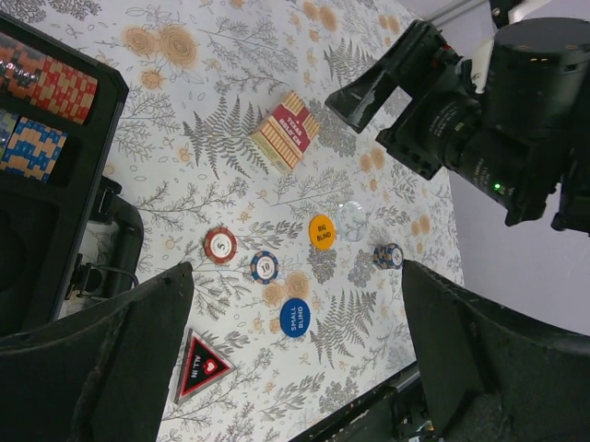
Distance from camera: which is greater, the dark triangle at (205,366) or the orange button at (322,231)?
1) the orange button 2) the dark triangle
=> 1
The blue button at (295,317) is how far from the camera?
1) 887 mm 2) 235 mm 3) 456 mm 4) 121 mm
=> 3
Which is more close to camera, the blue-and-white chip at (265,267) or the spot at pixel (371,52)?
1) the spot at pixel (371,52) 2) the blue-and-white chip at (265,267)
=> 2
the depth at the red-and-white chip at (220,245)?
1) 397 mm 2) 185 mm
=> 1
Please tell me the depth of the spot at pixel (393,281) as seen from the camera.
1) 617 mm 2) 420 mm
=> 1
